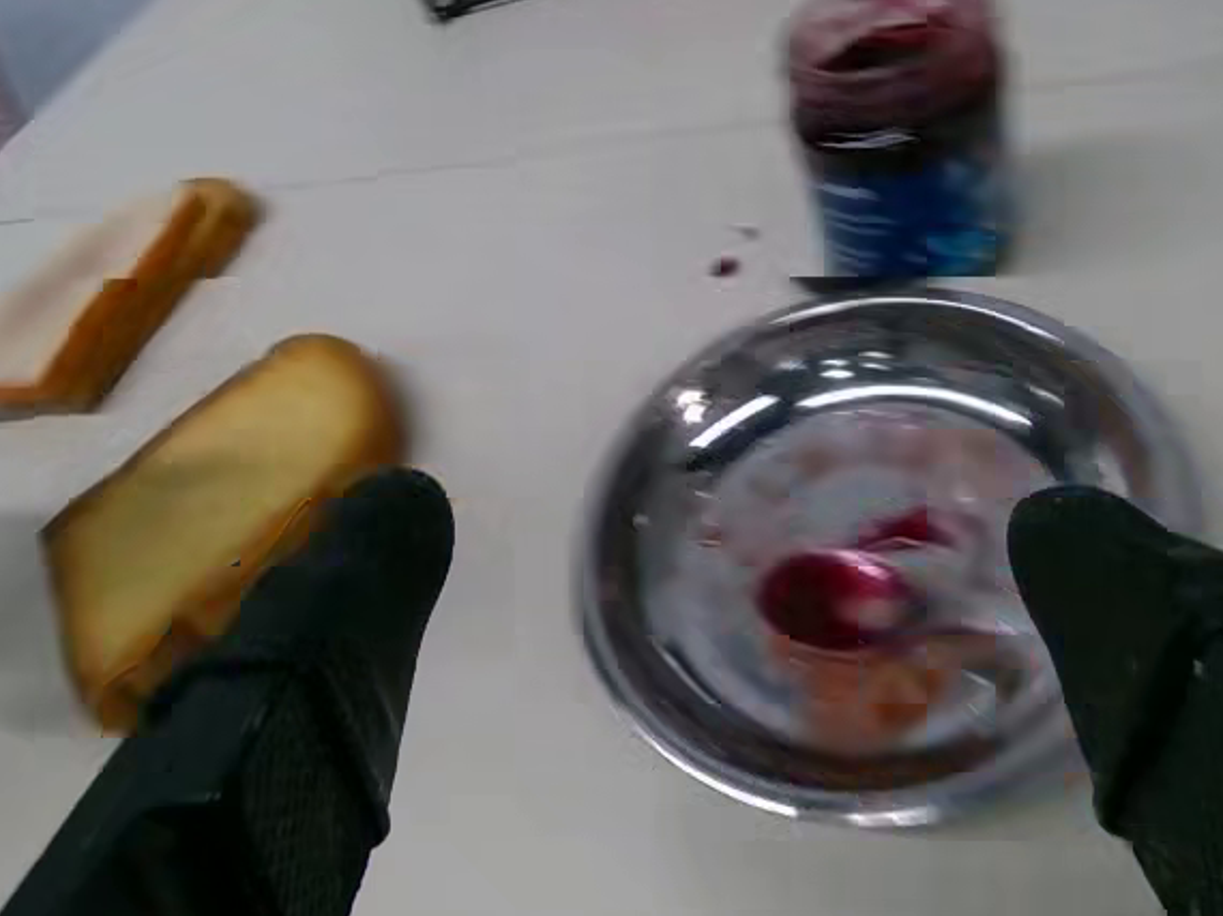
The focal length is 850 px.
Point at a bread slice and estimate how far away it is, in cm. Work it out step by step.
Pixel: (153, 558)
Endpoints: (67, 649), (364, 354)
Span in the image = √((364 - 67)² + (649 - 354)²) = 419 px
True span ≈ 14.7 cm
Depth = focal length × true span / span in the image = 850 × 14.7 / 419 = 29.8 cm
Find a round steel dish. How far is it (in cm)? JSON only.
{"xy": [979, 361], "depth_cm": 22.7}
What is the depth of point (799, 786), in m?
0.181
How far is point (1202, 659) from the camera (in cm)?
6.8
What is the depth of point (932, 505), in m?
0.218
